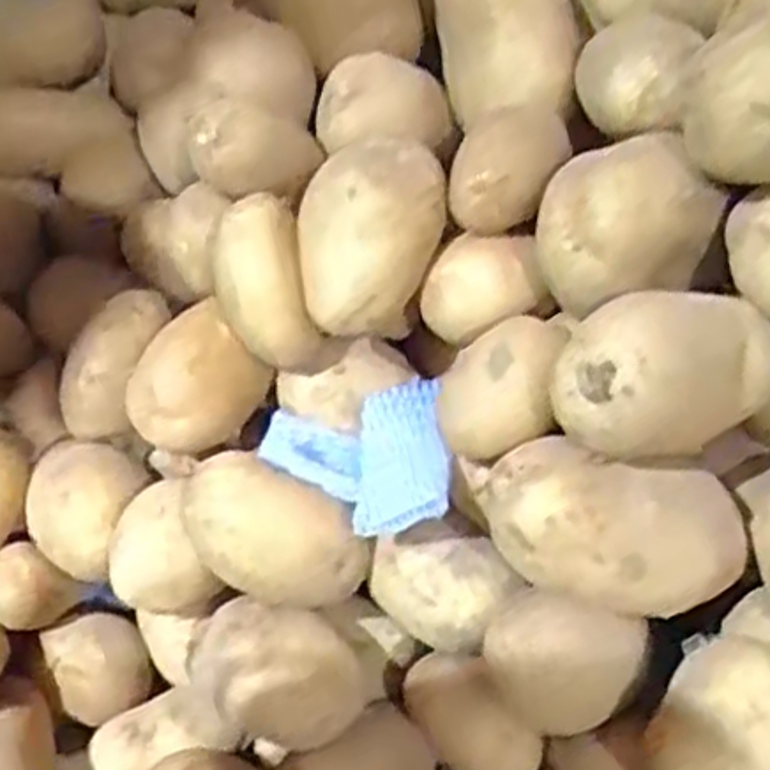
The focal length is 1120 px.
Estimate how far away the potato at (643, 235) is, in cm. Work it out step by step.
Endpoints: (534, 245), (727, 195)
Actual size ≈ 10.0 cm
Apparent size = sqrt((727 - 534)^2 + (245 - 195)^2) = 199 px
Distance = focal length * actual size / apparent size = 1120 * 10.0 / 199 = 56.3 cm
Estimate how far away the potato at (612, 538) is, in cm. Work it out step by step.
Endpoints: (478, 498), (748, 561)
Actual size ≈ 13.3 cm
Apparent size = sqrt((748 - 478)^2 + (561 - 498)^2) = 277 px
Distance = focal length * actual size / apparent size = 1120 * 13.3 / 277 = 53.8 cm
